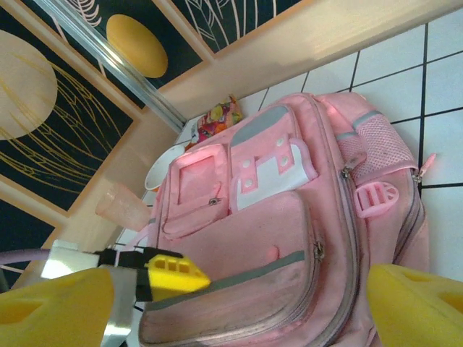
### To put the pink buckle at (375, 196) dead centre, is aiming the camera a bit more to the right the correct fix?
A) yes B) no
A

### Fill the blank with right or left so the sentence is correct for the camera view: 'The gripper is not to the ___ of the pink buckle.'
A) right B) left
A

